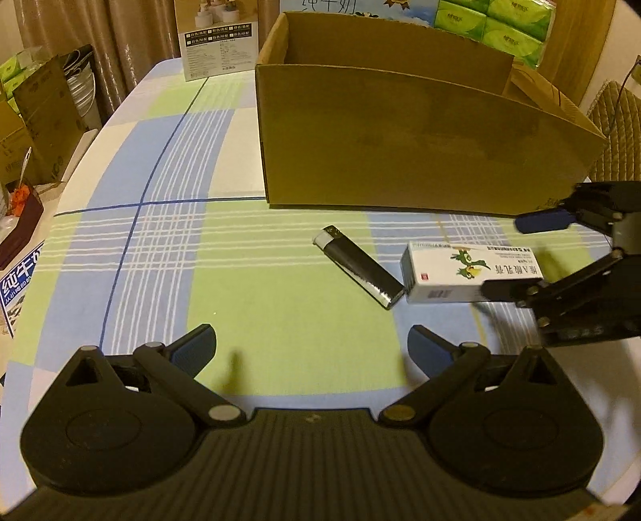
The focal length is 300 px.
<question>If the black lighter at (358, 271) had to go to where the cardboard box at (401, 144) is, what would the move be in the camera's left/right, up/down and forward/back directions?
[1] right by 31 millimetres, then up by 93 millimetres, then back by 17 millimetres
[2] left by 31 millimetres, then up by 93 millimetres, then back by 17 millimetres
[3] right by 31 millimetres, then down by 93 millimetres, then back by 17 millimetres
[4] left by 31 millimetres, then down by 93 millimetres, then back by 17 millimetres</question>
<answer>1</answer>
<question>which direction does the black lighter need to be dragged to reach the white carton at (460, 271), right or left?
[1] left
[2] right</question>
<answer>2</answer>
